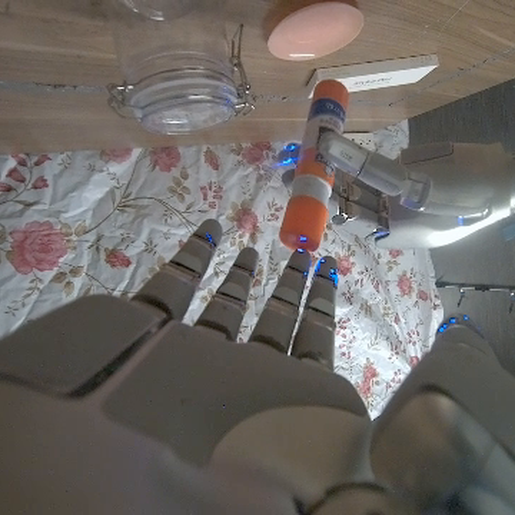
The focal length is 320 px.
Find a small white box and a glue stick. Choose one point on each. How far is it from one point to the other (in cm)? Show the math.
Small white box: pixel (395, 72), depth ≈ 45.7 cm
Glue stick: pixel (305, 219), depth ≈ 18.9 cm
Gap across the image ≈ 26.8 cm
Depth gap = 45.7 - 18.9 = 26.8 cm
Total distance = √(gap across the image² + depth gap²) = √(26.8² + 26.8²) = 37.9 cm
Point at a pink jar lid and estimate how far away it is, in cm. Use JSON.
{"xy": [321, 27], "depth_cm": 31.7}
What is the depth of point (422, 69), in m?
0.469
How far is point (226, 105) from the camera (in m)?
0.234
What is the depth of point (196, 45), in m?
0.214
